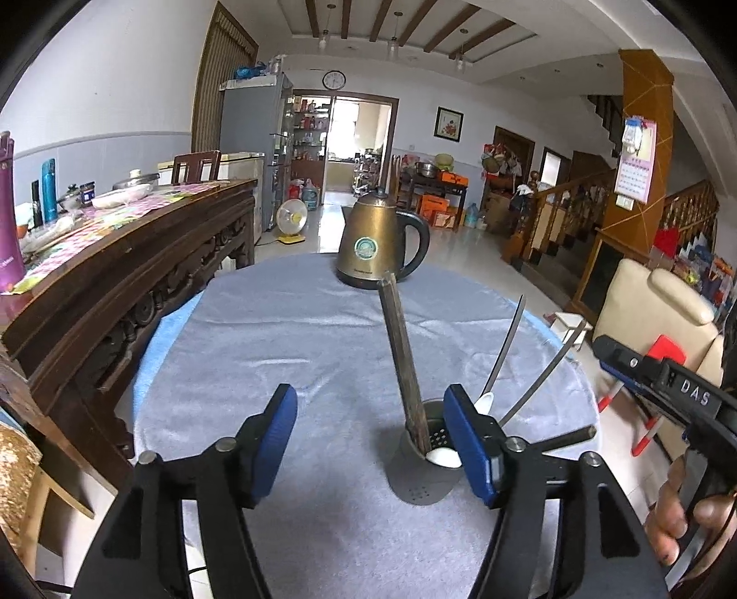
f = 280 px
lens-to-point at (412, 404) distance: 24.1 cm.
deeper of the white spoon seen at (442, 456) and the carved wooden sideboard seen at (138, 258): The carved wooden sideboard.
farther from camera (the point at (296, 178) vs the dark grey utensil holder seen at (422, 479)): The point at (296, 178).
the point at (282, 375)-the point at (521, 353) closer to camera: The point at (282, 375).
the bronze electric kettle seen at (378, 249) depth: 62.0 cm.
